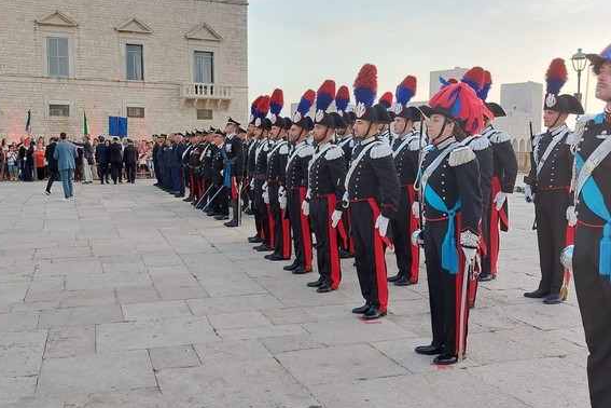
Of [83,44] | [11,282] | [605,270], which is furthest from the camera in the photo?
[83,44]

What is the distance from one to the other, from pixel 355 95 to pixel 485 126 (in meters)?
1.59

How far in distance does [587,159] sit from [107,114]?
28.2m

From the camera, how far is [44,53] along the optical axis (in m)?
26.6

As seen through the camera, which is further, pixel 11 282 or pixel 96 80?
pixel 96 80

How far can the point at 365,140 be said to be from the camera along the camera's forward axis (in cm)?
520

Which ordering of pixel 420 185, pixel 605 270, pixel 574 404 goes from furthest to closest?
pixel 420 185, pixel 574 404, pixel 605 270

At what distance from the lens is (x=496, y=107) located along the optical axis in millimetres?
7371

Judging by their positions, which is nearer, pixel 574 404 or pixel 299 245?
pixel 574 404

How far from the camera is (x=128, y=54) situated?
2877 centimetres

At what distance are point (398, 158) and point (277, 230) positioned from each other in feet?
6.39

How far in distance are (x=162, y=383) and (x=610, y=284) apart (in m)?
2.62

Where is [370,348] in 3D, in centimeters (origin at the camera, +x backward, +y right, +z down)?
(-425, 48, 107)

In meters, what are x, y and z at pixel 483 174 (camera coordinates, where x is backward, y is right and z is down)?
(-5.46, 1.70, -0.29)

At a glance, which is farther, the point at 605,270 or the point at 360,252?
the point at 360,252

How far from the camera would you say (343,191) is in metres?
5.79

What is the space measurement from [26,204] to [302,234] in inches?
374

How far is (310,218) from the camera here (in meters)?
6.30

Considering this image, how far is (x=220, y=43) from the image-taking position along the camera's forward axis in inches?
1222

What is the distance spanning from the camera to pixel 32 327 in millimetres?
4576

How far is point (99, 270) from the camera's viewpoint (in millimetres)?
6658

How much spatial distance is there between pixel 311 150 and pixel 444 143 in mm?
2651

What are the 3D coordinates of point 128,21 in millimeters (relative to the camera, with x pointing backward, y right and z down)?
(-28298, -9253, -9569)
